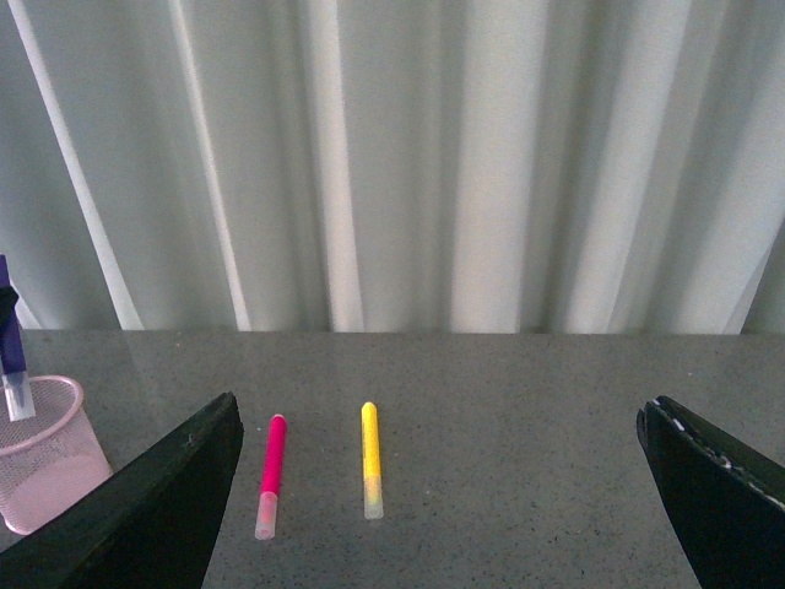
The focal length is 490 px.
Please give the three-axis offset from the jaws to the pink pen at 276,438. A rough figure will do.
left: 12 cm, down: 28 cm and forward: 27 cm
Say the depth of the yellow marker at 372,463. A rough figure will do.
~44 cm
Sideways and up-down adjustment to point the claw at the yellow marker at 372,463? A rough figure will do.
left: 3 cm and down: 28 cm
